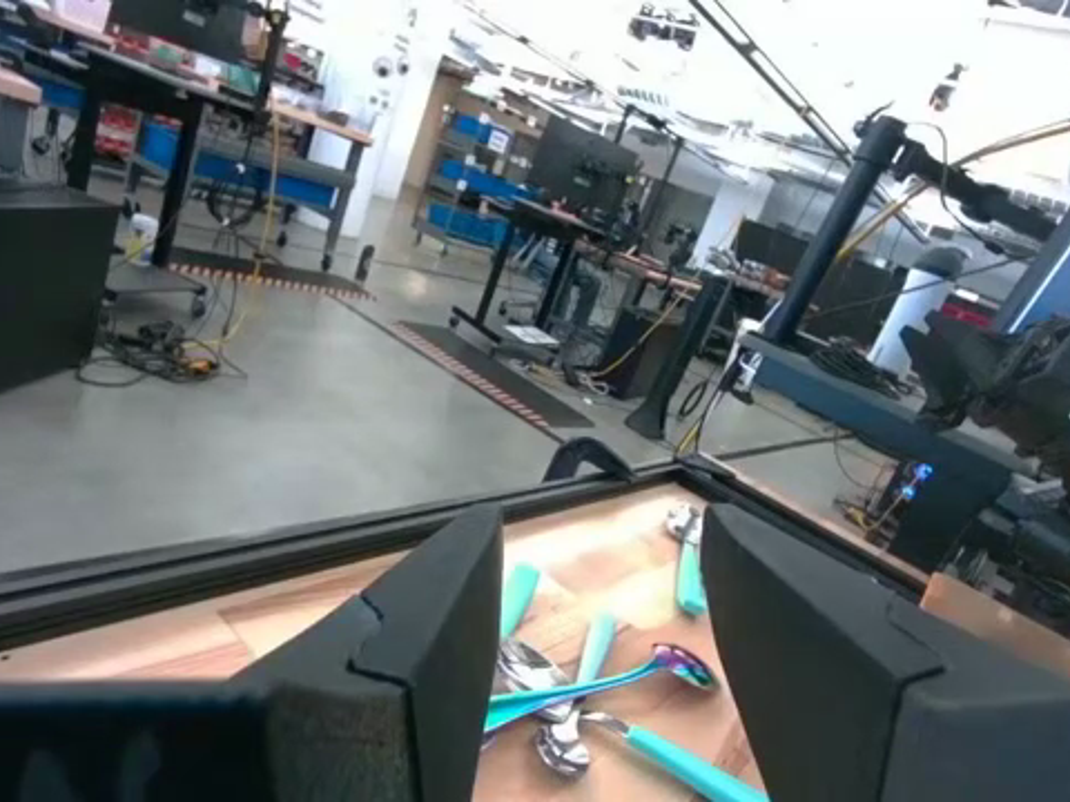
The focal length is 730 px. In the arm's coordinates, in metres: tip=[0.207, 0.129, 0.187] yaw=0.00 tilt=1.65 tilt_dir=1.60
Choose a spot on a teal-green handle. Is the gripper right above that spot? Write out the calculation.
Teal-green handle: at (654, 747)
Where the gripper would land: below the picture
Error right in the picture ≈ 0.121 m
Error up in the picture ≈ 0.210 m
Picture right, in the arm's axes = (cos(yaw), sin(yaw)) = (cos(0.00), sin(0.00)) = (1.000, 0.000)
Picture up, in the arm's axes = (-sin(yaw), cos(yaw)) = (0.000, 1.000)
Move = error right * picture right + error up * picture up = 0.121 * (1.000, 0.000) + 0.210 * (0.000, 1.000) = (0.121, 0.210) m
Target = tip + move = (0.207, 0.129) + (0.121, 0.210) = (0.328, 0.339) m
Length of the move = sqrt(0.121^2 + 0.210^2) = 0.242 m
Lined up (within 0.02 m)? 0.242 >= 0.02, so no
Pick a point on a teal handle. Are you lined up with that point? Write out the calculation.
Teal handle: at (605, 624)
Where the gripper would land: below the picture
Error right in the picture ≈ 0.102 m
Error up in the picture ≈ 0.308 m
Picture right, in the arm's axes = (cos(yaw), sin(yaw)) = (cos(0.00), sin(0.00)) = (1.000, 0.000)
Picture up, in the arm's axes = (-sin(yaw), cos(yaw)) = (0.000, 1.000)
Move = error right * picture right + error up * picture up = 0.102 * (1.000, 0.000) + 0.308 * (0.000, 1.000) = (0.102, 0.308) m
Target = tip + move = (0.207, 0.129) + (0.102, 0.308) = (0.309, 0.437) m
Length of the move = sqrt(0.102^2 + 0.308^2) = 0.324 m
Lined up (within 0.02 m)? 0.324 >= 0.02, so no
